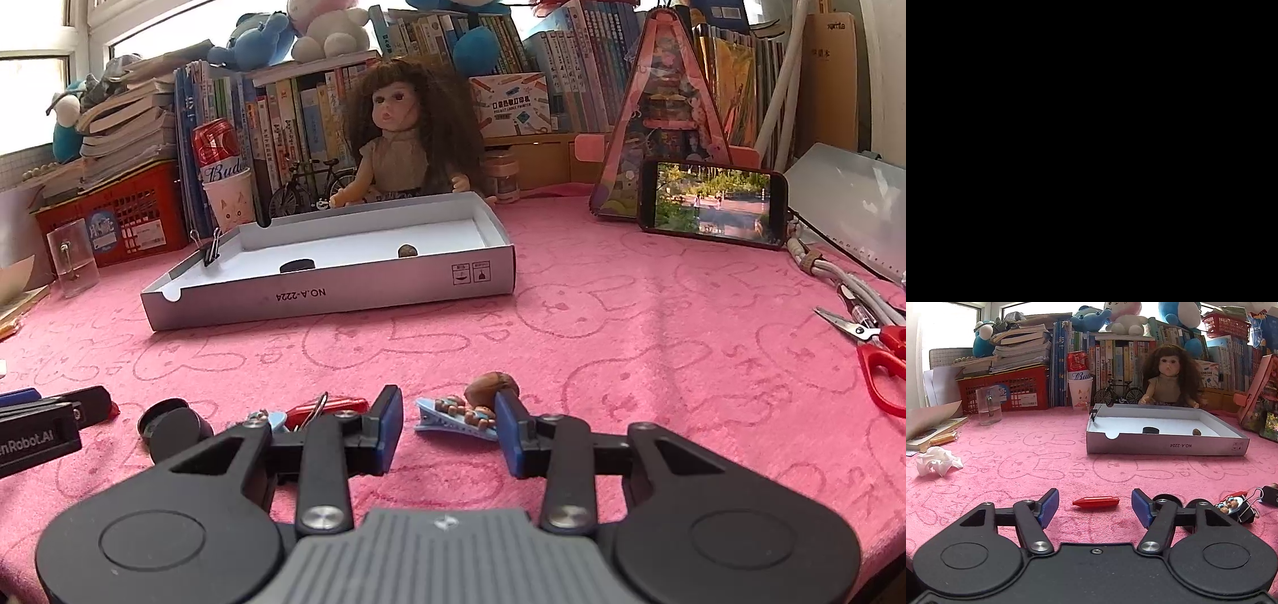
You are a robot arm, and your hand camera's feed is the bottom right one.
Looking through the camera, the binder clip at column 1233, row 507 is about 14.3 centimeters away.
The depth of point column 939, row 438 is 33.1 centimeters.
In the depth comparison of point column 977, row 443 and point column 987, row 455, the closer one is point column 987, row 455.
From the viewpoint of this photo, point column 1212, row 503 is 17.4 centimeters away.
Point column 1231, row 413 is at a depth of 53.1 centimeters.
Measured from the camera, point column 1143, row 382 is 55.1 centimeters away.
